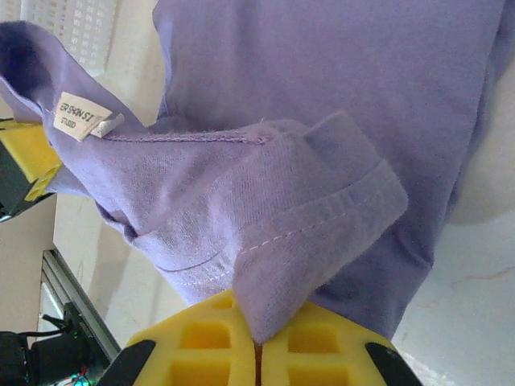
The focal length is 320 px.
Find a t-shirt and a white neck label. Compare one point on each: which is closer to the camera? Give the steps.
T-shirt: at (322, 217), depth ≈ 7.4 cm
White neck label: at (79, 117), depth ≈ 13.2 cm
Depths: 7.4 < 13.2
Closer to the camera: t-shirt
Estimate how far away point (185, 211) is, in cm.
9.5
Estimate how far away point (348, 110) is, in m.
0.170
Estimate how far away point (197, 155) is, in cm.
9.9
